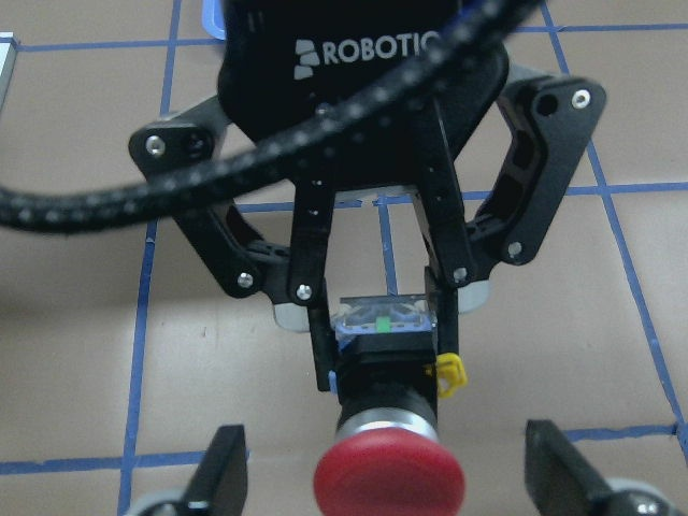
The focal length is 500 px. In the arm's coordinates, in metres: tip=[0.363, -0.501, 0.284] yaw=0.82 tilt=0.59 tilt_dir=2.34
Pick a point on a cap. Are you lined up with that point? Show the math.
Cap: pixel (389, 482)
Going straight down, the gripper lands at: (383, 438)
Error right in the picture ≈ -0.002 m
Error up in the picture ≈ -0.015 m
Picture right, in the arm's axes = (cos(yaw), sin(yaw)) = (cos(0.82), sin(0.82)) = (0.682, 0.731)
Picture up, in the arm's axes = (-sin(yaw), cos(yaw)) = (-0.731, 0.682)
Move = error right * picture right + error up * picture up = -0.002 * (0.682, 0.731) + (-0.015) * (-0.731, 0.682) = (0.010, -0.012) m
Target = tip + move = (0.363, -0.501) + (0.010, -0.012) = (0.373, -0.513) m
Distance to move = sqrt(0.010^2 + (-0.012)^2) = 0.016 m
Lined up (within 0.02 m)? 0.016 < 0.02, so yes
